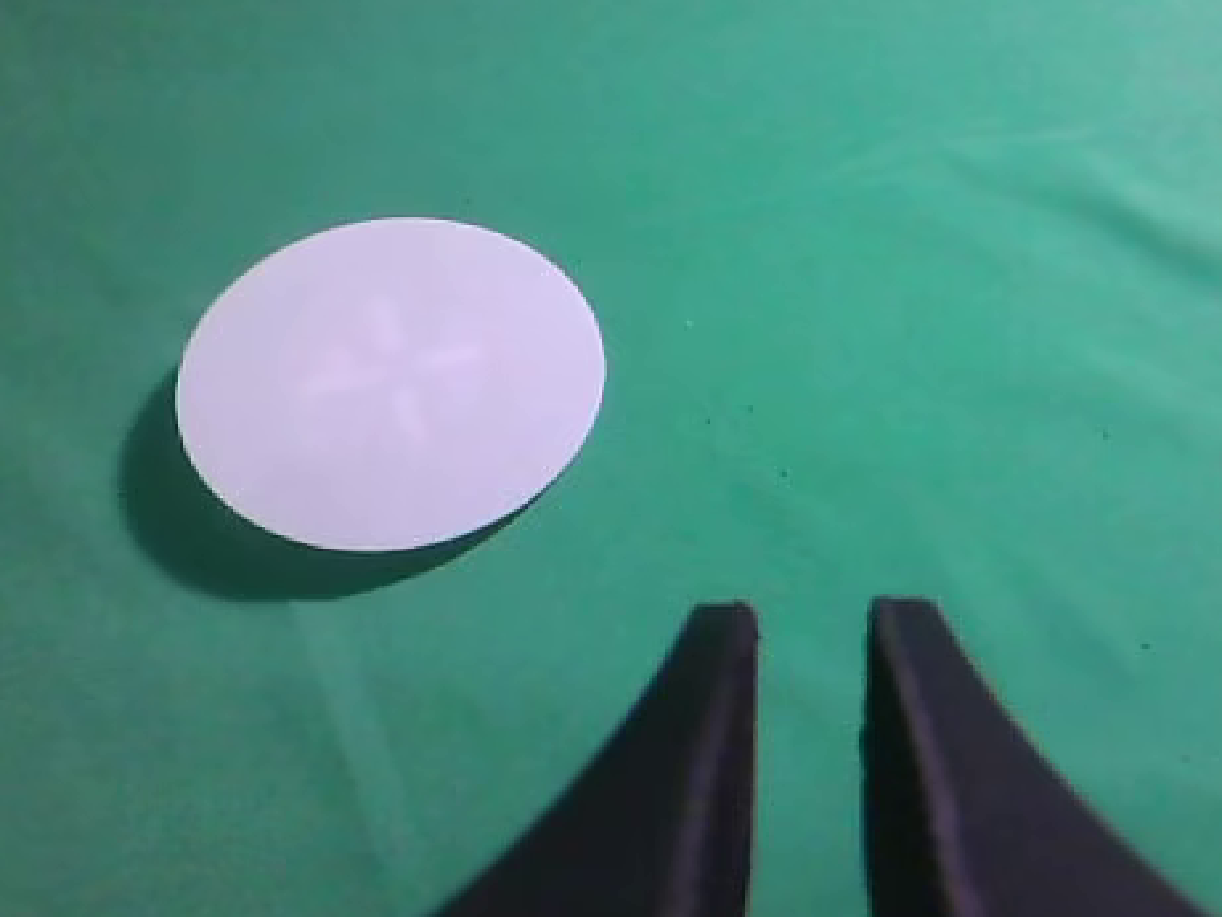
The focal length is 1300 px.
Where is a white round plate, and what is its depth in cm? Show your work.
Position in the image: (398, 377)
Edges: (178, 384), (603, 384)
Apparent size = 603 - 178 = 425 px
True size ≈ 11.8 cm
Depth = focal length × true size / apparent size = 1300 × 11.8 / 425 = 36.1 cm
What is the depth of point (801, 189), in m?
0.43
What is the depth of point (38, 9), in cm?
49.8
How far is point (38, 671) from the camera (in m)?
0.33
